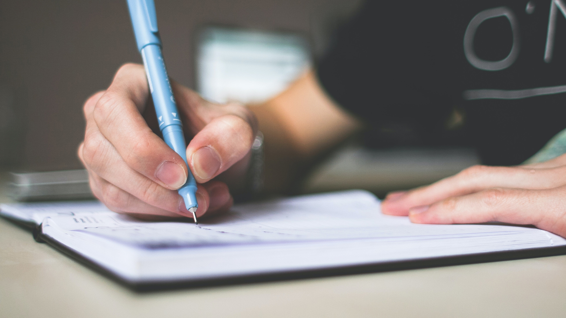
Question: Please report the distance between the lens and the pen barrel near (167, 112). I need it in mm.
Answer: Depth: 193 mm.

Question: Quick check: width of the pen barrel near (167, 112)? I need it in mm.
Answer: Probably around 10 mm.

